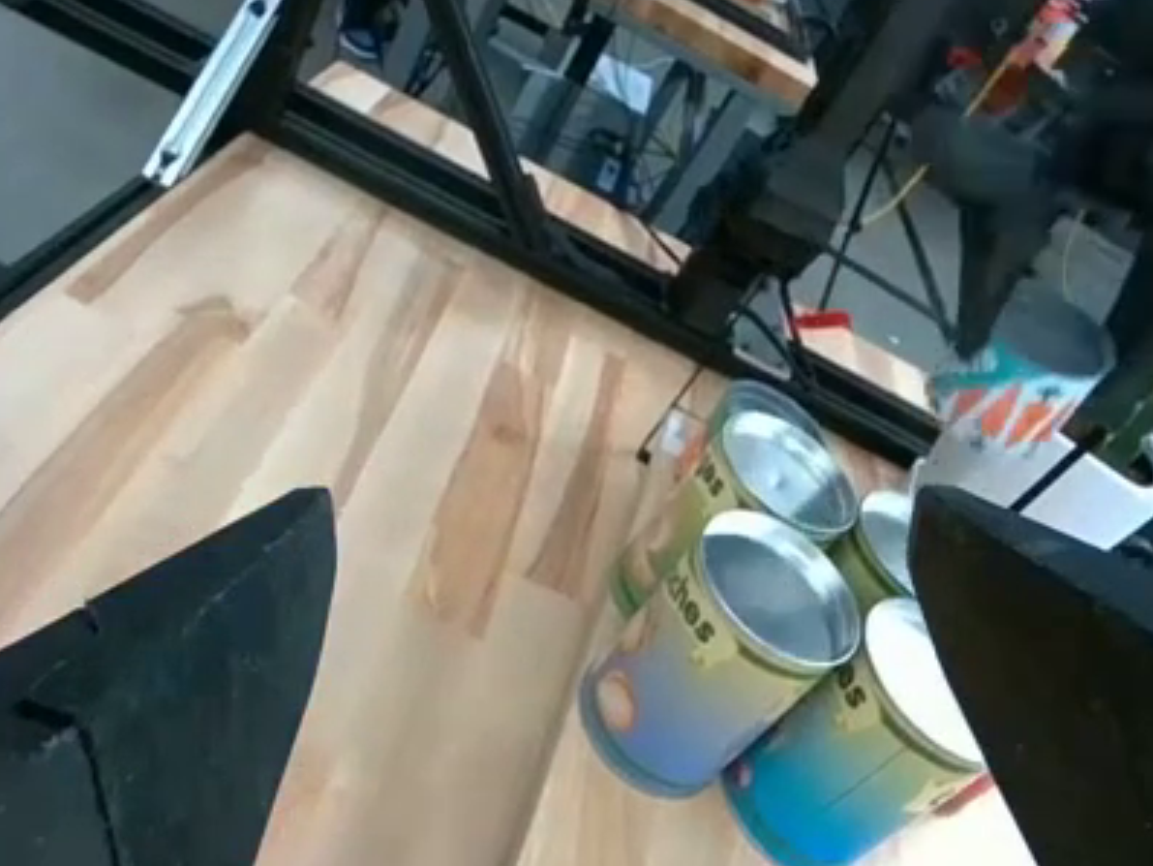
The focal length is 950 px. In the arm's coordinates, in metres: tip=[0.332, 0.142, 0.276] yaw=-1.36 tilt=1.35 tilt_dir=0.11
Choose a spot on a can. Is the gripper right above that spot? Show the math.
Can: at (742, 632)
Spot straight below the gripper: below the picture
Error right in the picture ~ 0.117 m
Error up in the picture ~ 0.137 m
Picture right, in the arm's axes = (cos(yaw), sin(yaw)) = (cos(-1.36), sin(-1.36)) = (0.209, -0.978)
Picture up, in the arm's axes = (-sin(yaw), cos(yaw)) = (0.978, 0.209)
Move = error right * picture right + error up * picture up = 0.117 * (0.209, -0.978) + 0.137 * (0.978, 0.209) = (0.158, -0.086) m
New position = tip + move = (0.332, 0.142) + (0.158, -0.086) = (0.490, 0.056) m
Distance to move = sqrt(0.158**2 + (-0.086)**2) = 0.180 m
Lined up (within 0.02 m)? 0.180 >= 0.02, so no
